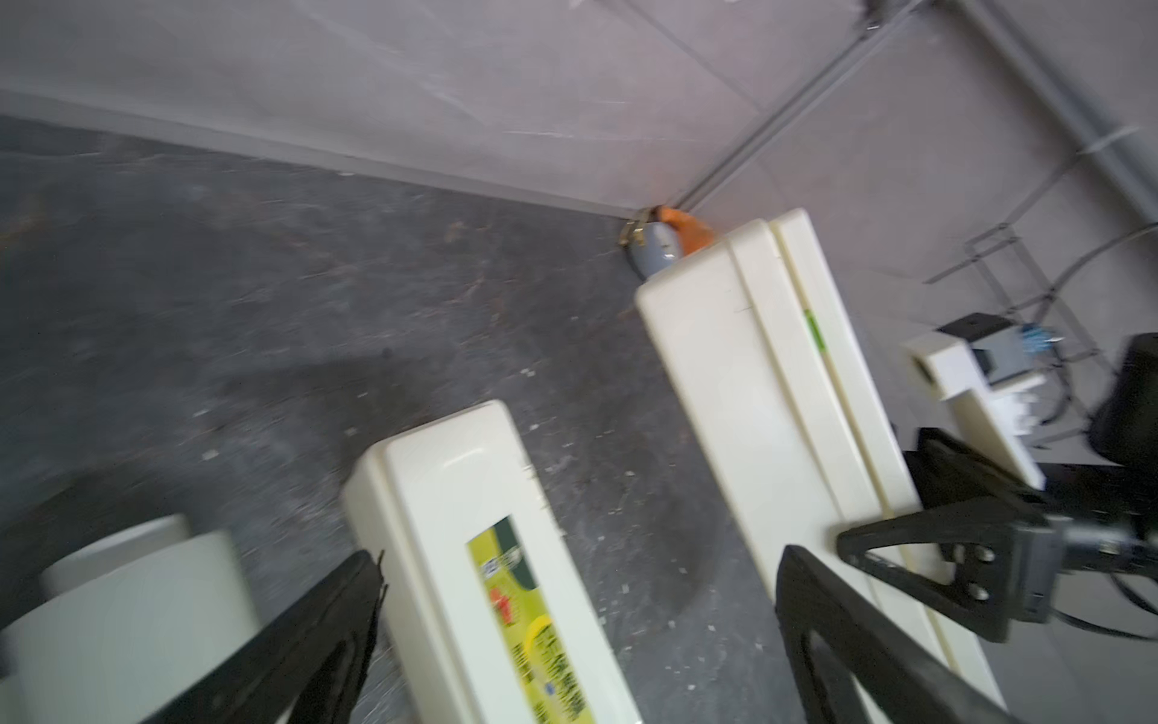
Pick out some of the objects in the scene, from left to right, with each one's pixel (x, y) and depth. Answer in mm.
- white plastic container: [489, 616]; 200 mm
- white plastic container: [753, 335]; 220 mm

